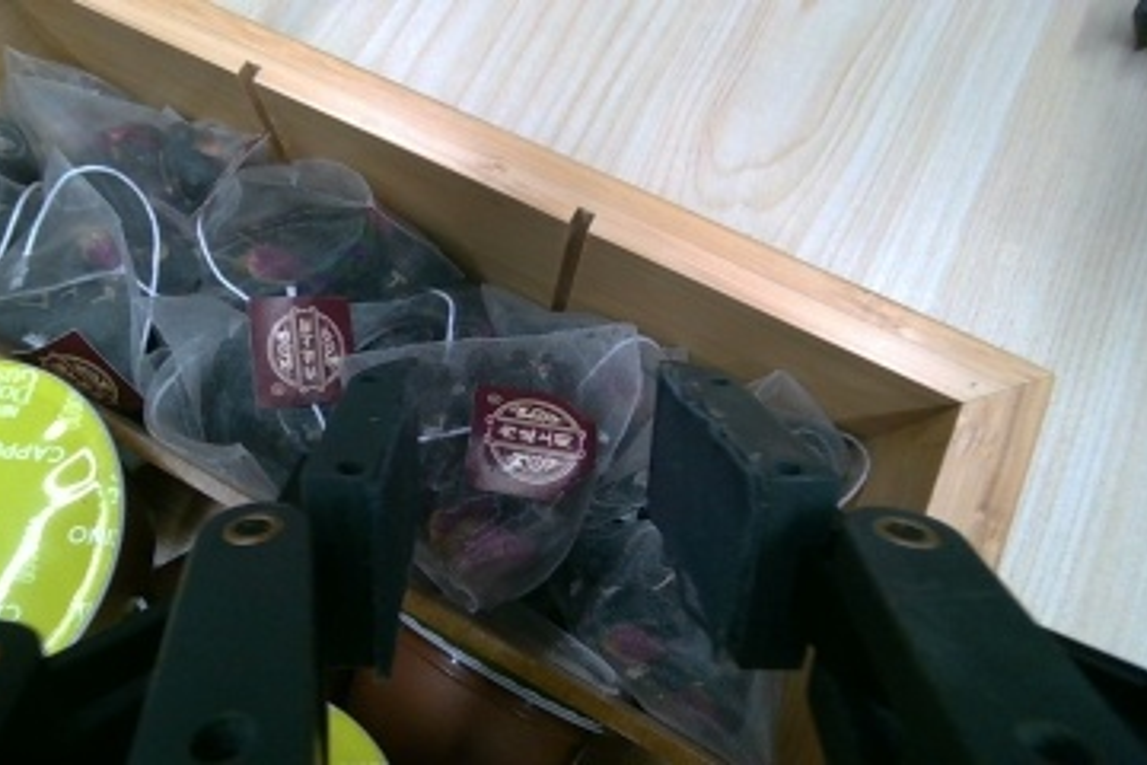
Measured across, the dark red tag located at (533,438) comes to 20 mm.
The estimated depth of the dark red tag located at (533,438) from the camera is 112 mm.
